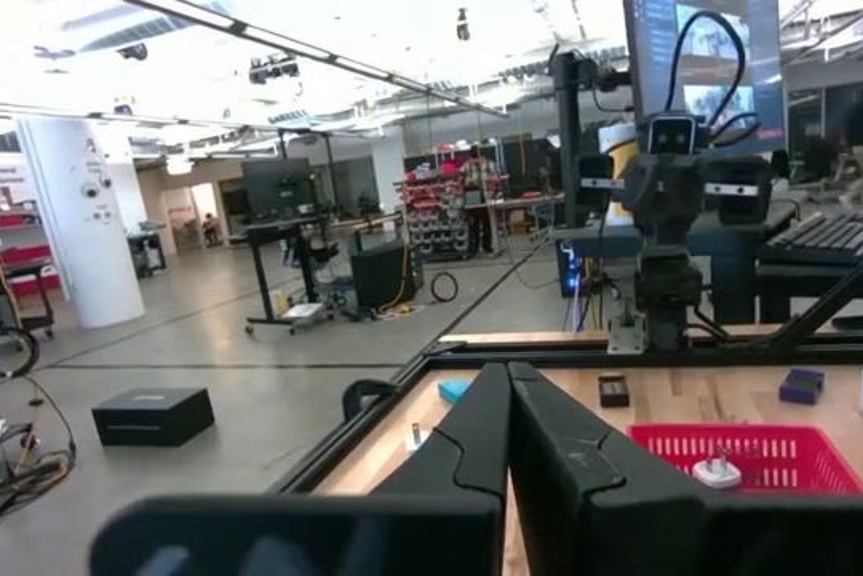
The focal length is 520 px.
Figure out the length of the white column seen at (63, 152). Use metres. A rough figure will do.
1.9
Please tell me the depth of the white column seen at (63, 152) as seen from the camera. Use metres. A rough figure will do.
4.5
